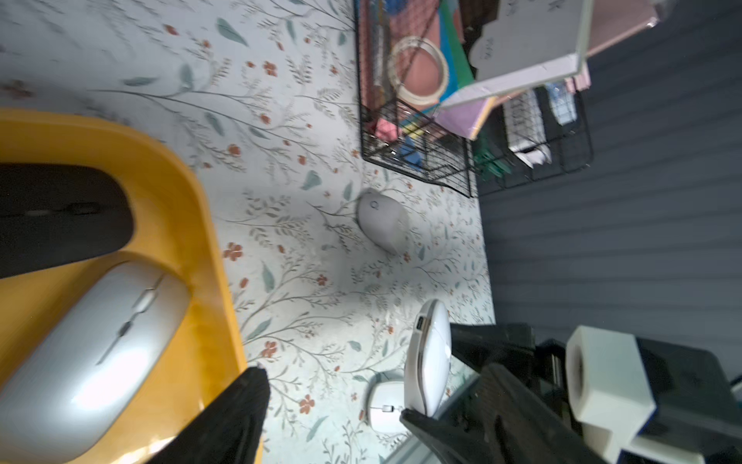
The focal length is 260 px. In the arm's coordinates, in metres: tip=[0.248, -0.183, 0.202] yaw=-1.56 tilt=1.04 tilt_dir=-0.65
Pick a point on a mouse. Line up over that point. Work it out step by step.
Mouse: at (68, 392)
Spot straight below the gripper: (240, 348)
Gap right in the picture ≈ -0.074 m
Gap up in the picture ≈ -0.018 m
Picture right, in the arm's axes = (cos(yaw), sin(yaw)) = (cos(-1.56), sin(-1.56)) = (0.011, -1.000)
Picture up, in the arm's axes = (-sin(yaw), cos(yaw)) = (1.000, 0.011)
Move = gap right × picture right + gap up × picture up = -0.074 × (0.011, -1.000) + (-0.018) × (1.000, 0.011) = (-0.019, 0.074) m
New position = tip + move = (0.248, -0.183) + (-0.019, 0.074) = (0.229, -0.109) m
Distance to move = √((-0.019)² + 0.074²) = 0.076 m
Already lined up (within 0.02 m)? 0.076 ≥ 0.02, so no
